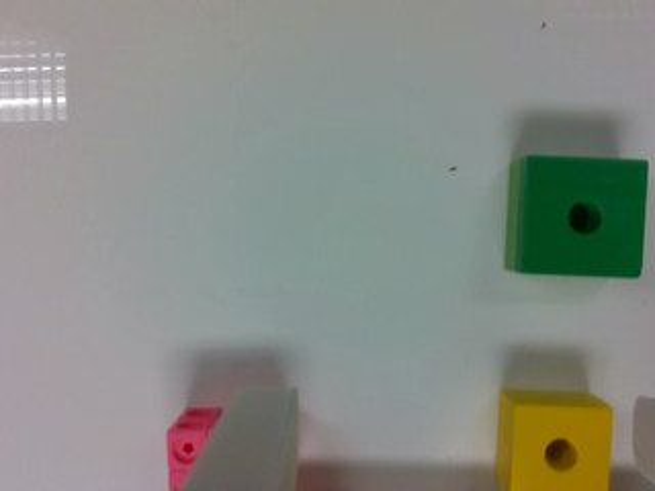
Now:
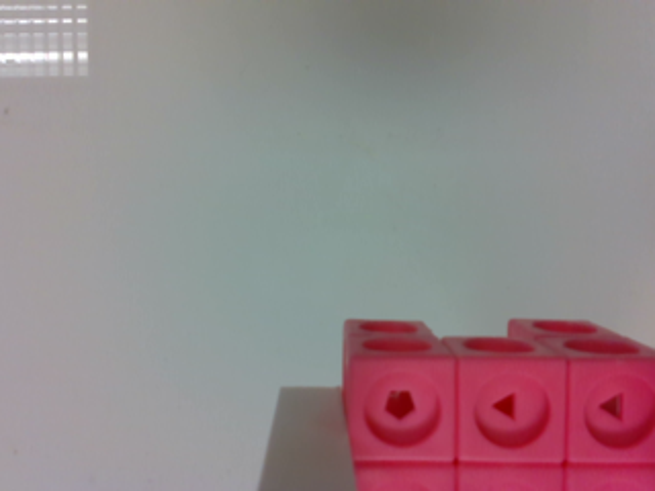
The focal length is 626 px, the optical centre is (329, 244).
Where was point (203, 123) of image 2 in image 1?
[84, 284]
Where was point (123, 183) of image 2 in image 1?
[20, 334]
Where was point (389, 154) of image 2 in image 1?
[238, 305]
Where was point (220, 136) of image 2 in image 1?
[98, 293]
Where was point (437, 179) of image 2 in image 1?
[277, 323]
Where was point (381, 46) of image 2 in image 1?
[228, 219]
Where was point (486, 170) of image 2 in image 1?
[316, 316]
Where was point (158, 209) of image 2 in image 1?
[49, 354]
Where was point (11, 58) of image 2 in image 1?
out of view
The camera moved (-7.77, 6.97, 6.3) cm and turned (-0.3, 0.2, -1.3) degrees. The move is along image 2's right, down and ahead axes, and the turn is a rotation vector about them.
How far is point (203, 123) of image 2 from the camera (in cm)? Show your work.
In image 1: (84, 284)
Lens distortion: small
With the camera's turn undone = (84, 284) rotated by (0.3, -0.2, 1.3) degrees = (81, 275)
Shift in y = 275 − 123 = 152 px
Pixels from centre = 275 − 244 = 31 px
Depth = (focal length × move down − pixels from centre × move ahead) / shift = (626 × 6.97 − 31 × 6.3) / 152 = (4363.22 − 195.3) / 152 = 4167.92 / 152 = 27.4 cm
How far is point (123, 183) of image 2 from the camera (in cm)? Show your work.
In image 1: (20, 334)
Lens distortion: small
With the camera's turn undone = (20, 334) rotated by (0.3, -0.2, 1.3) degrees = (16, 324)
Shift in y = 324 − 183 = 141 px
Pixels from centre = 324 − 244 = 80 px
Depth = (focal length × move down − pixels from centre × move ahead) / shift = (626 × 6.97 − 80 × 6.3) / 141 = (4363.22 − 504) / 141 = 3859.22 / 141 = 27.4 cm
